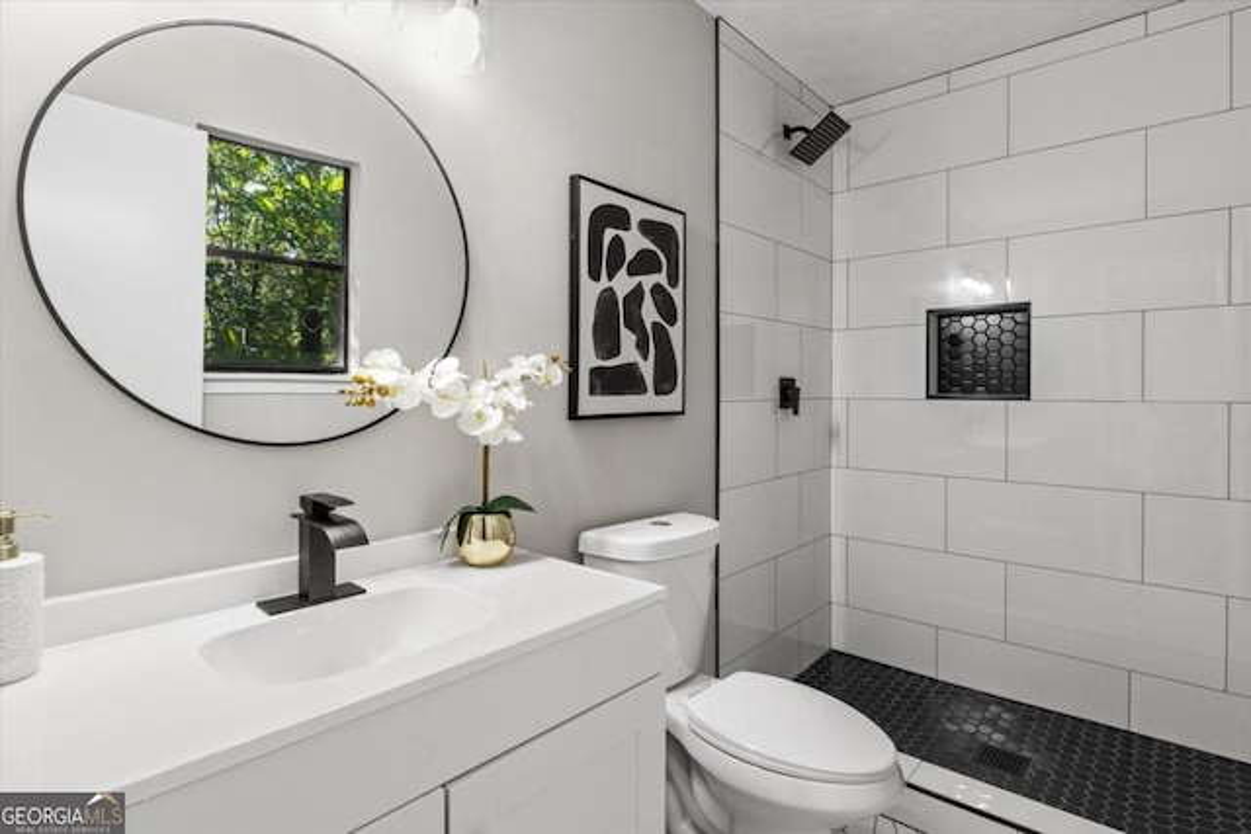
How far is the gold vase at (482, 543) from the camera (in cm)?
129.6
